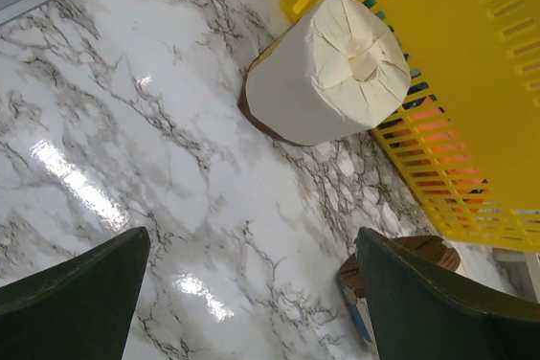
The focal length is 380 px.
Please tell me the depth of the yellow basket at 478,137 as seen from the camera. In inches, please. Roughly is fine.
It's roughly 14 inches from the lens.
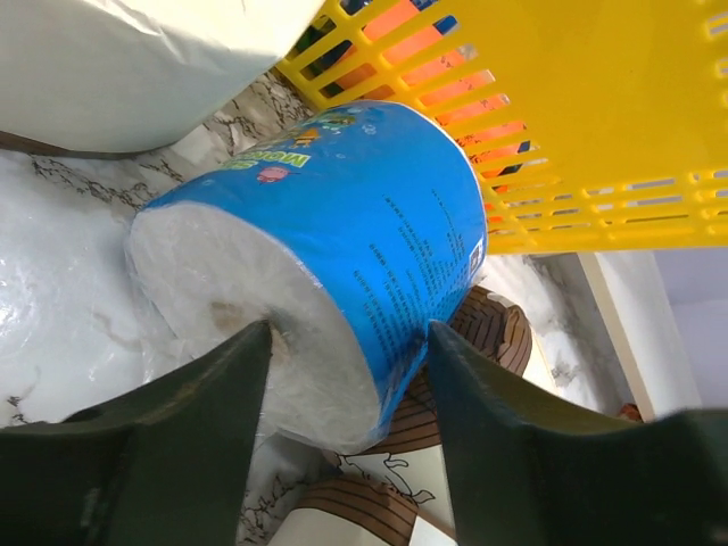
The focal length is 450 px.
Please tell me the depth of the roll at 339,232 as seen from the camera. In inches, please. Roughly is fine.
It's roughly 5 inches from the lens.
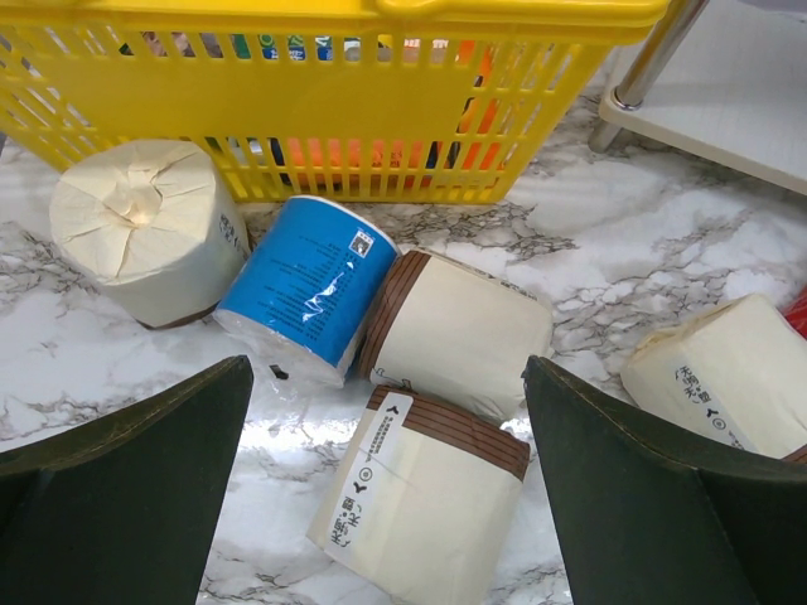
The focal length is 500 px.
Please tell me the depth of the yellow basket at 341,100 as seen from the camera. In inches, please. Roughly is fine.
It's roughly 12 inches from the lens.
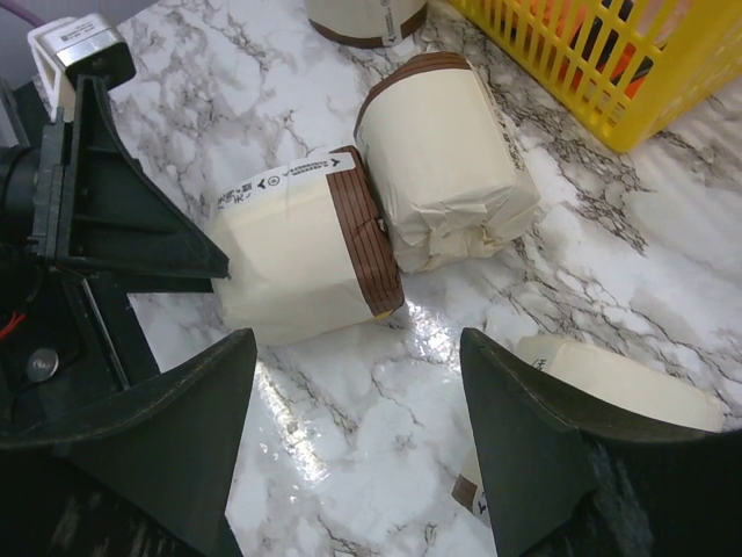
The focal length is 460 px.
Please tell me the depth of the roll at 299,234 as seen from the camera. In inches, please. Roughly is fine.
It's roughly 11 inches from the lens.
